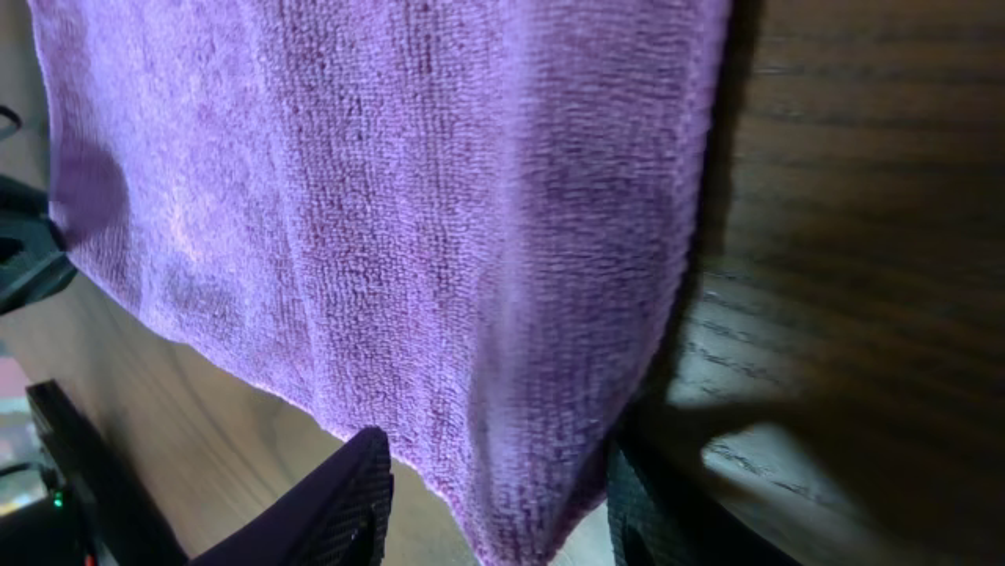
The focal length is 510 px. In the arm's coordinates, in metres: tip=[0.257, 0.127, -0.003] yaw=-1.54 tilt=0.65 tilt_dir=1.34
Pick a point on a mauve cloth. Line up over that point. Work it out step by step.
Mauve cloth: pixel (374, 183)
Going straight down, the gripper lands at: (514, 453)
Gap right in the picture ≈ -0.047 m
Gap up in the picture ≈ 0.048 m
Picture right, in the arm's axes = (cos(yaw), sin(yaw)) = (cos(-1.54), sin(-1.54)) = (0.031, -1.000)
Picture up, in the arm's axes = (-sin(yaw), cos(yaw)) = (1.000, 0.031)
Move = gap right * picture right + gap up * picture up = -0.047 * (0.031, -1.000) + 0.048 * (1.000, 0.031) = (0.047, 0.048) m
Goal = tip + move = (0.257, 0.127) + (0.047, 0.048) = (0.304, 0.175) m
Distance to move = sqrt(0.047^2 + 0.048^2) = 0.067 m
Lined up before the move (within 0.02 m)? 0.067 >= 0.02, so no
